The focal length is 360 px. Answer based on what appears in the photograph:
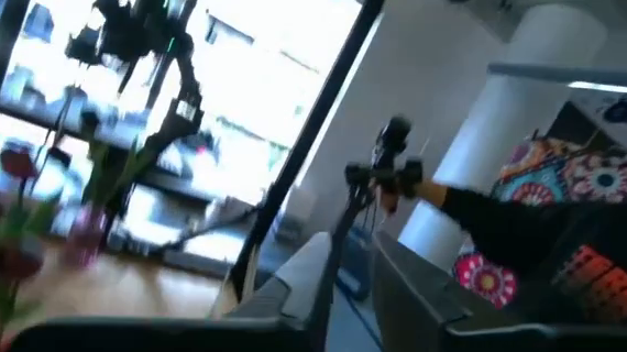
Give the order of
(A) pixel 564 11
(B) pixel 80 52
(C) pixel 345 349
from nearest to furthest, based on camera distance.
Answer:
(B) pixel 80 52 < (C) pixel 345 349 < (A) pixel 564 11

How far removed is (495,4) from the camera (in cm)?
339.6

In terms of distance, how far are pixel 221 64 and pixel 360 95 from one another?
139.5 centimetres

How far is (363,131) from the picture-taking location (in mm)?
3721

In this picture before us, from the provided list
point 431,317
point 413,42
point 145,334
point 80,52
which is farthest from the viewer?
point 413,42

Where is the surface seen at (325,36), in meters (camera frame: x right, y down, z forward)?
(0.120, -1.445, 3.705)

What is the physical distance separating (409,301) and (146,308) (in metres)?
0.767

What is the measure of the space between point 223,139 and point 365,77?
1.571 m

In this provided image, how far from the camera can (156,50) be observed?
0.633m

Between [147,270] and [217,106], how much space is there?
2.930m

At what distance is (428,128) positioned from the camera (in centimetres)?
373.8

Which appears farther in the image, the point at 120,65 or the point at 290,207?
the point at 290,207

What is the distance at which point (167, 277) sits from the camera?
824mm

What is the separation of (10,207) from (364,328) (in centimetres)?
283.5

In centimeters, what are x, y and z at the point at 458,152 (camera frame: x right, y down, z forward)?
(137.5, -22.5, 337.9)

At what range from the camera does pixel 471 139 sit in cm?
329.5

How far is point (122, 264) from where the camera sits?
793 mm

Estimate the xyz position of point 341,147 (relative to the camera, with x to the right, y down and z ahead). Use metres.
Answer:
(0.294, -0.293, 3.739)

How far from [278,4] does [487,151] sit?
93.36 inches

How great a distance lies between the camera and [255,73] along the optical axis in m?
3.568

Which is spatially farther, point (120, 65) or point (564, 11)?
point (564, 11)

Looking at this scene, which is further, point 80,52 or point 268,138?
point 268,138

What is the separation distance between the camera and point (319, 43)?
370.9cm
